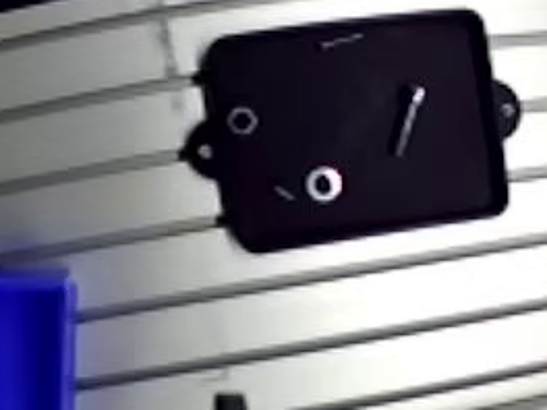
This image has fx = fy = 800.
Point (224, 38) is 2cm above the work surface.
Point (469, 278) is 0cm above the work surface.
